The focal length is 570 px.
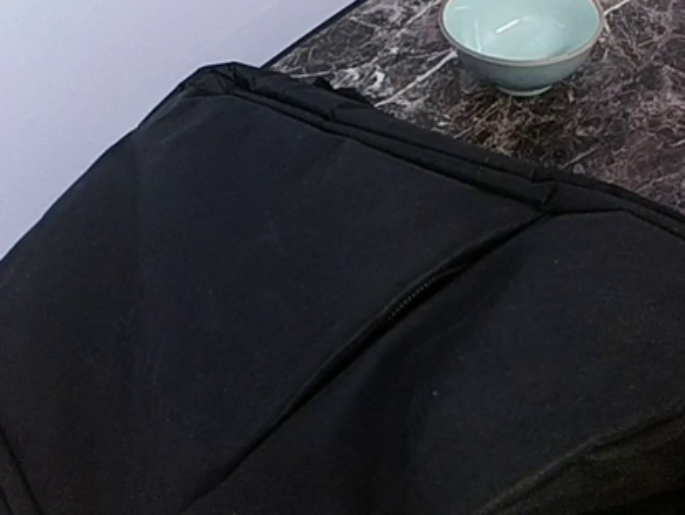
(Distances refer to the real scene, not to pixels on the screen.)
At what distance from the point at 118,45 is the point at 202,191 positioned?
0.199 meters

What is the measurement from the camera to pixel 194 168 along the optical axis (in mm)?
330

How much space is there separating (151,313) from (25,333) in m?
0.099

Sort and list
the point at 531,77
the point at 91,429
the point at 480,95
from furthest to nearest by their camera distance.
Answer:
the point at 480,95
the point at 531,77
the point at 91,429

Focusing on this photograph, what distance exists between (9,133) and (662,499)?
1.632 ft

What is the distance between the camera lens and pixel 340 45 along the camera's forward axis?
1.629 ft

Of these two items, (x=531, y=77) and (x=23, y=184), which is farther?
(x=23, y=184)

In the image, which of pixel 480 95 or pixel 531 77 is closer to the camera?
pixel 531 77

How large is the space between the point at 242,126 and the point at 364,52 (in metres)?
0.193

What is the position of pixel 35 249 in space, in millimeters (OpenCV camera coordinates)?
(-207, -4, 346)

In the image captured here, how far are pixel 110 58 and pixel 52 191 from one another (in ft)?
0.401

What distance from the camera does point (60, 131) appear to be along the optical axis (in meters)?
0.424

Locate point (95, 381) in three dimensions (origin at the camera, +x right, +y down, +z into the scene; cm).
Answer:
(-13.7, 6.8, 28.9)

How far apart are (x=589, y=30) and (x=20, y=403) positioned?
44.7 cm

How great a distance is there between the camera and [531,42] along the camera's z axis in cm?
39.9

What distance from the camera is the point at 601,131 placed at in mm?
369

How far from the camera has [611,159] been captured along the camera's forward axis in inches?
13.98

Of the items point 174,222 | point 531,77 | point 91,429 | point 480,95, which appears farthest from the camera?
point 480,95

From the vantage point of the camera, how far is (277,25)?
509mm

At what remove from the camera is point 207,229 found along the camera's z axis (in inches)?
11.97

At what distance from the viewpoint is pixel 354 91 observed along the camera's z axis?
45.4 cm

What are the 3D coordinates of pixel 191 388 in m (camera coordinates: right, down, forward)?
(-0.074, 0.063, 0.266)

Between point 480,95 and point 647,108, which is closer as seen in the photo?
point 647,108
